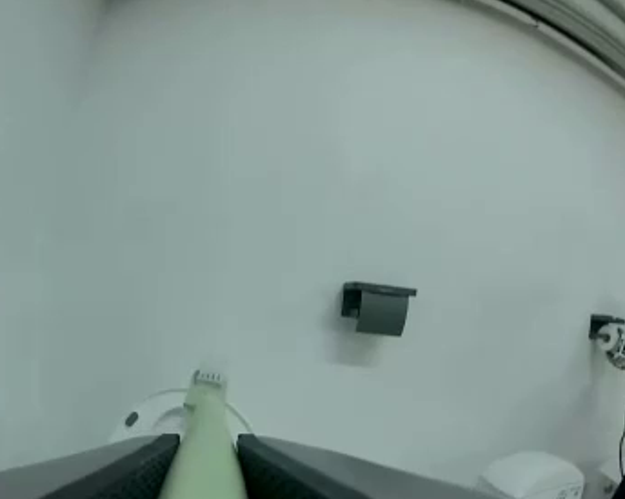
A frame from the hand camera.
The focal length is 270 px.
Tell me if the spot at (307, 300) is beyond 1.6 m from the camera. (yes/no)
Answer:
No.
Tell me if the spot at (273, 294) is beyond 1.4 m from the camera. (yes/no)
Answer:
No.
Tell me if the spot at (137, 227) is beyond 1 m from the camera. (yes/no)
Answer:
No.
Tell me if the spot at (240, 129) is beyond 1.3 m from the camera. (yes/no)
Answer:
No.
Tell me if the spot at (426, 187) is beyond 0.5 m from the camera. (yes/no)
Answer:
Yes.
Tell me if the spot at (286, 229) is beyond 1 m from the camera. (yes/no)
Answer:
No.
